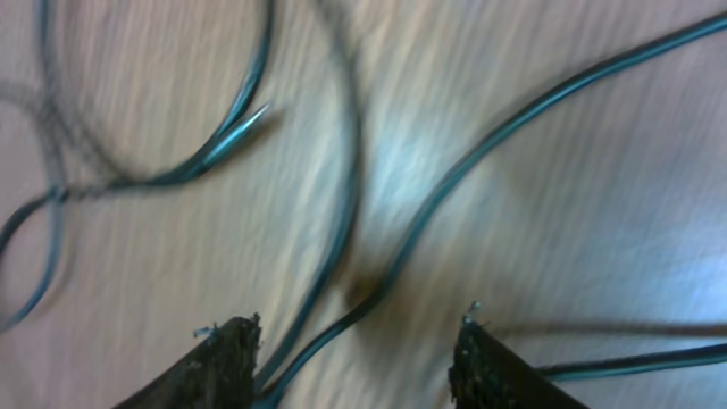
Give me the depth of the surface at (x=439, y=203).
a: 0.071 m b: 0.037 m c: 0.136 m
c
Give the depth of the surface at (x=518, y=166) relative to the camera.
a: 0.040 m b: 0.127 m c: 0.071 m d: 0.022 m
b
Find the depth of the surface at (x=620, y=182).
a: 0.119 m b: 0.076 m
a
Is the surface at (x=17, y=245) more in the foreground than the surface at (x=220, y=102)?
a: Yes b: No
b
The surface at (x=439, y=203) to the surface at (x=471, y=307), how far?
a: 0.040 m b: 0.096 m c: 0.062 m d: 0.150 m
a
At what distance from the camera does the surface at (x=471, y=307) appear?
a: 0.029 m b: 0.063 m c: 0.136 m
c
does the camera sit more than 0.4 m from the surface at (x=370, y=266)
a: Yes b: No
b
